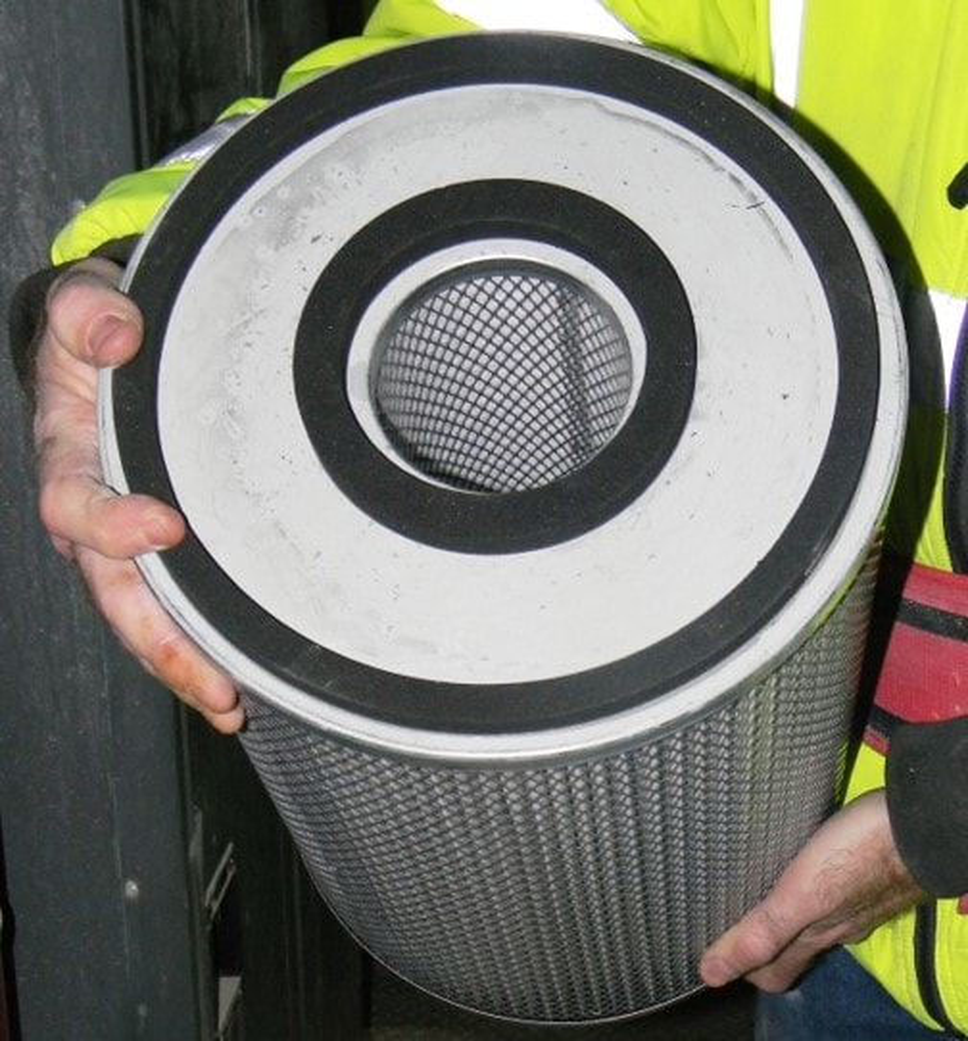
The image puts the black rubber gasket at (563,73) at a depth of 111.6 centimeters.
The image puts the inner wire mesh core at a depth of 119.4 centimeters.
The image puts the cylindrical air filter at a depth of 105.3 centimeters.
The cylindrical air filter is approximately 28.4 centimeters in width.
The true width of the black rubber gasket at (563,73) is 28.3 centimeters.
